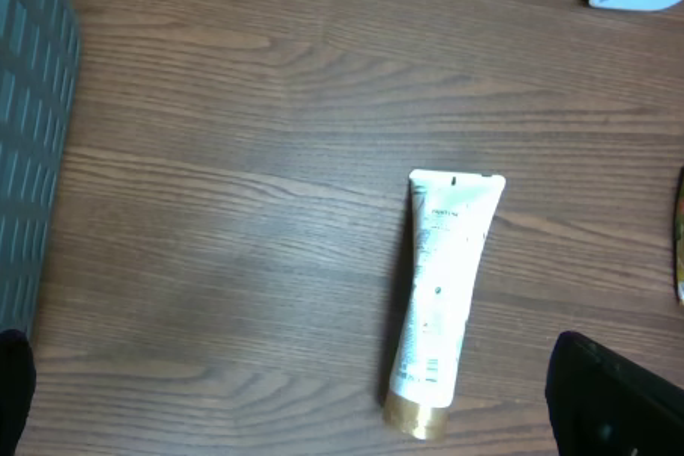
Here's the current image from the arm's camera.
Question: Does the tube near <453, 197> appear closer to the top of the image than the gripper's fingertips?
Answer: Yes.

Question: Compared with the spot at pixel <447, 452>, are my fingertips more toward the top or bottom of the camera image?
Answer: The fingertips are closer to the top edge than the spot at pixel <447, 452>.

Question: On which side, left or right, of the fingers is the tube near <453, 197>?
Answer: From what I can see, right.

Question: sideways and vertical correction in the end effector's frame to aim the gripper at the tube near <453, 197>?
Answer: Go 139 millimetres to the right and 112 millimetres down.

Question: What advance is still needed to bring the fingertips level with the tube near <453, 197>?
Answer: Around 285 millimetres to go.

